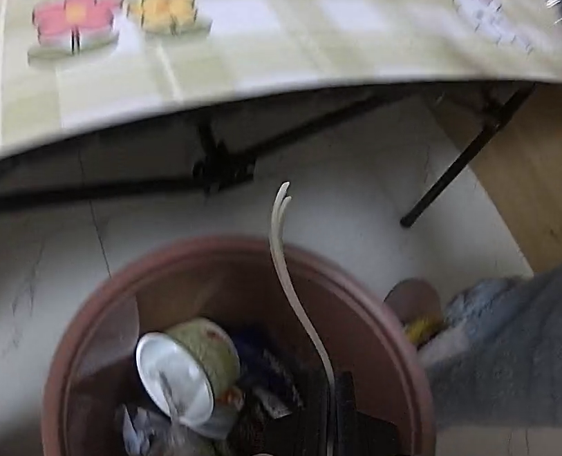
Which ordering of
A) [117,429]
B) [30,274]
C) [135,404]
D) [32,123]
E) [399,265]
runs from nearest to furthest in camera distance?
[32,123] < [117,429] < [135,404] < [30,274] < [399,265]

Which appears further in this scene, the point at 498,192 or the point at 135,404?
the point at 498,192

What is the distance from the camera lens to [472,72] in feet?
0.703

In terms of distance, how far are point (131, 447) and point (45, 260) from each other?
1.294ft

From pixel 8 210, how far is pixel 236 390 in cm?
24.4

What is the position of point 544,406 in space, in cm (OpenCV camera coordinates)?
(22.9, 15.3, 29.6)

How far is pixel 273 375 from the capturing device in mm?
363

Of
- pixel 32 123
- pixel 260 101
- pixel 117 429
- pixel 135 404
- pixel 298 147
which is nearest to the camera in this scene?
pixel 32 123

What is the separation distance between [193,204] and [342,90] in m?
0.554

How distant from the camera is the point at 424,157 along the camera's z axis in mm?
902

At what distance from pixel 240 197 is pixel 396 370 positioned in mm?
492

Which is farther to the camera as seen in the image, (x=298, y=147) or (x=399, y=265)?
(x=298, y=147)

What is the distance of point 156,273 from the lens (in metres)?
0.283

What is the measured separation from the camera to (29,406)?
0.485m

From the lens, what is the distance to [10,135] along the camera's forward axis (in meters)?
0.122

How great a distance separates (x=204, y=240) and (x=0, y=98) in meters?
0.186

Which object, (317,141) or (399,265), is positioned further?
(317,141)

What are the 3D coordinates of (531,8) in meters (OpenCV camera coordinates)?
(0.244, -0.233, 0.336)

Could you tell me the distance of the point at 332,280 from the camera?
30.9cm

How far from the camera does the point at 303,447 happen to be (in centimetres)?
8.6

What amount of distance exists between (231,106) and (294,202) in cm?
59.9

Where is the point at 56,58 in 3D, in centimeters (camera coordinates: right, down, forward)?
(-9.0, -6.9, 14.3)

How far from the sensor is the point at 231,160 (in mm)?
364
